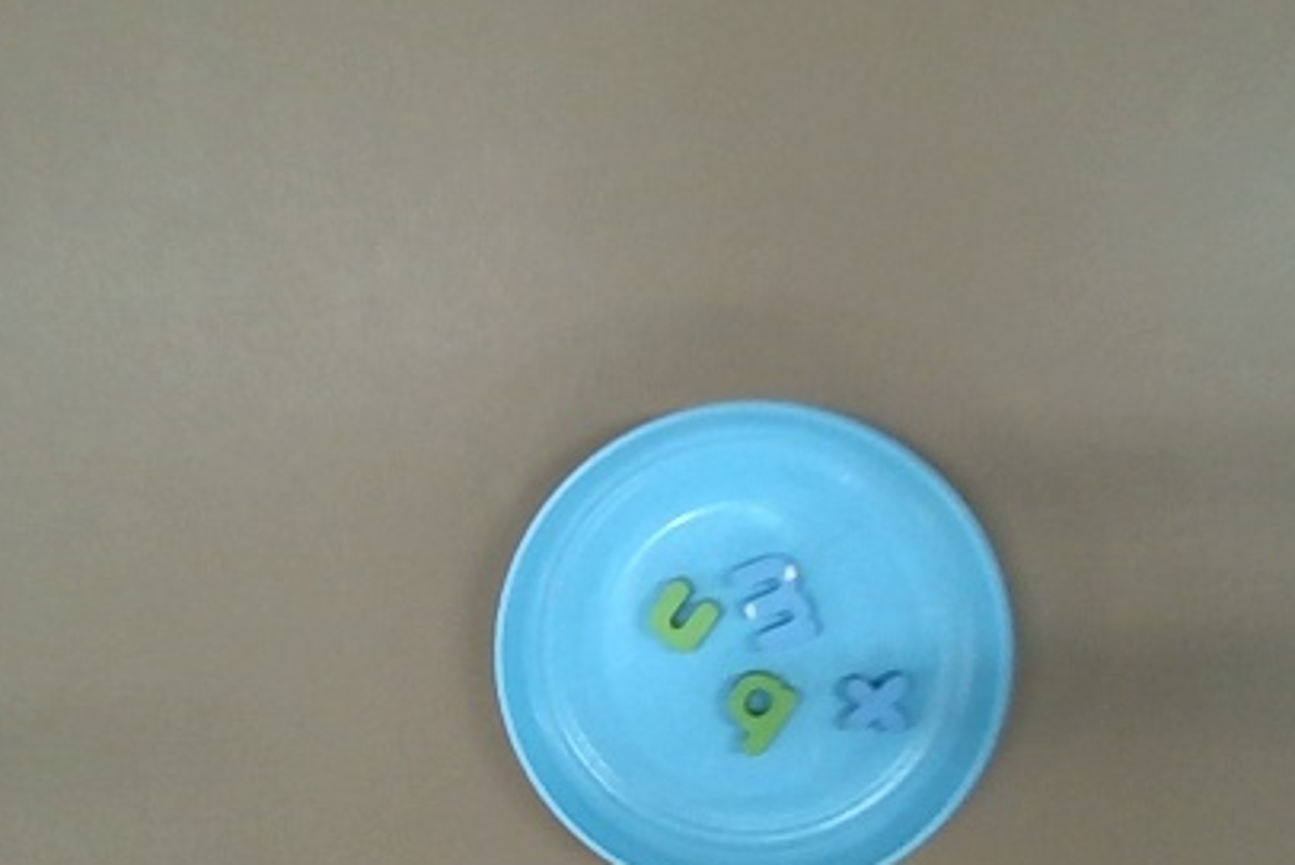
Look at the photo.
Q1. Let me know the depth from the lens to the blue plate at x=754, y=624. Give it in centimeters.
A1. approximately 49.8 centimeters

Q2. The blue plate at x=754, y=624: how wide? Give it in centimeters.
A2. approximately 20.0 centimeters

